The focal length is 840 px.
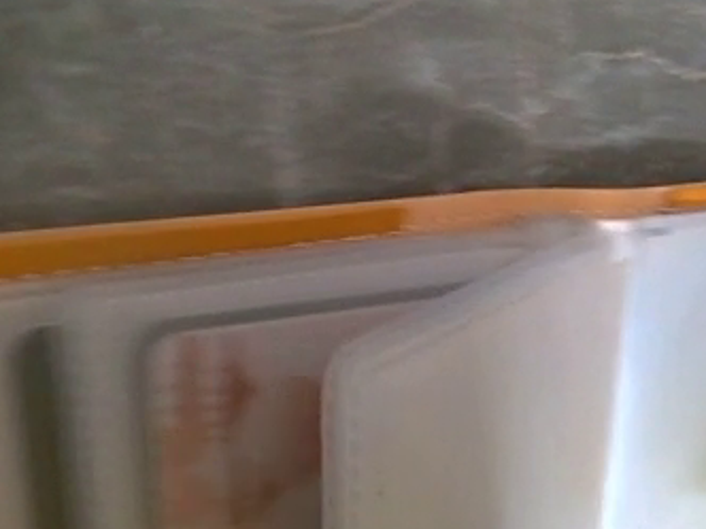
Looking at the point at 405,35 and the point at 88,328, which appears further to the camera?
the point at 405,35

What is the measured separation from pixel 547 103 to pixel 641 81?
0.057 feet

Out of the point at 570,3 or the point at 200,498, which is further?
the point at 570,3

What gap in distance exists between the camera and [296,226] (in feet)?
0.304

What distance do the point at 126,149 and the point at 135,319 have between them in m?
0.018

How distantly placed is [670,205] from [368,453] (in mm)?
63

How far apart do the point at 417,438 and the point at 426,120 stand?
0.039m

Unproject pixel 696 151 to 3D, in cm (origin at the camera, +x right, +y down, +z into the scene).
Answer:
(5.3, -1.7, 12.7)

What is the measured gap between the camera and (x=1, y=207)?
0.082m

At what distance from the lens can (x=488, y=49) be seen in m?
0.105

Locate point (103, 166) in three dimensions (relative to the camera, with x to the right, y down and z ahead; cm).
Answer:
(-2.4, -0.9, 8.6)

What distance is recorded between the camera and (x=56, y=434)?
0.081 m

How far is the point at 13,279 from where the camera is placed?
80 millimetres

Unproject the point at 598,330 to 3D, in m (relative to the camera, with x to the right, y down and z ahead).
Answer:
(0.032, 0.009, 0.107)

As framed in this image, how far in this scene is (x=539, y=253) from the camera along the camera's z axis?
0.101m

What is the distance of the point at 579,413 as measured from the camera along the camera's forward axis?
0.108m

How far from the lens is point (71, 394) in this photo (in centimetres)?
8.0

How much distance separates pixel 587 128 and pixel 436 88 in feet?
0.085

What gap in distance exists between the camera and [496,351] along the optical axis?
0.094m

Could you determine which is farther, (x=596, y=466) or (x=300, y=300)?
(x=596, y=466)
